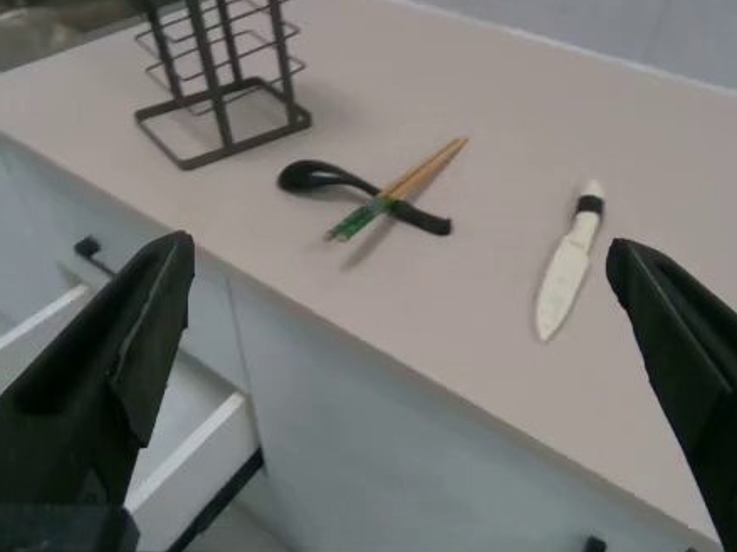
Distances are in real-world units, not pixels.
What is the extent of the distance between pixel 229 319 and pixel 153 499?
24.1 centimetres

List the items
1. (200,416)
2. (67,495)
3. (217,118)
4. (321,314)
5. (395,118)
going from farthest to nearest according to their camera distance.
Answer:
(200,416), (395,118), (217,118), (321,314), (67,495)

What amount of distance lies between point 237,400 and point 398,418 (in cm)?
28.4

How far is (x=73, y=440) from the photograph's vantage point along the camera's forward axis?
7.2 cm

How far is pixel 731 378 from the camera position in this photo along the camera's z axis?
0.281 feet

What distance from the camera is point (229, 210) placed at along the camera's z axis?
1.598 feet

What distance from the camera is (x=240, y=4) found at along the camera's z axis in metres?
0.853

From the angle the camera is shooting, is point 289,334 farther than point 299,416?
No

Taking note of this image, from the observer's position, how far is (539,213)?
52.9 cm

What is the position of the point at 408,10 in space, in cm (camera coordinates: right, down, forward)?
(6.1, -41.3, 84.5)

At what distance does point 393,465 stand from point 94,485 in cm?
48.1

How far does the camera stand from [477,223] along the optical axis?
1.665 feet

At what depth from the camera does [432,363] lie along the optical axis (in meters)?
0.392

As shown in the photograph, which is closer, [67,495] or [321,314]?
[67,495]

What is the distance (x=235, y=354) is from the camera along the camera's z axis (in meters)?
0.584

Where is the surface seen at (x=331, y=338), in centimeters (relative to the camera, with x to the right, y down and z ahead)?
(-3.0, 4.8, 43.4)

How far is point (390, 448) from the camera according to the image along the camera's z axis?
50.9cm

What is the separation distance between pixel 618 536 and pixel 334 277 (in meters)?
0.283

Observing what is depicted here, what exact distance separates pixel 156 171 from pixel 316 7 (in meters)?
0.468

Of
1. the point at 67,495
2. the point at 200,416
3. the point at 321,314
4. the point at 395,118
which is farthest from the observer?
the point at 200,416

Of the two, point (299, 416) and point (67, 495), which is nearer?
point (67, 495)

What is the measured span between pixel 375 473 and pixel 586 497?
9.31 inches

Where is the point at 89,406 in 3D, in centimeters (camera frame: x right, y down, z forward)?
(-4.0, 1.9, 7.8)
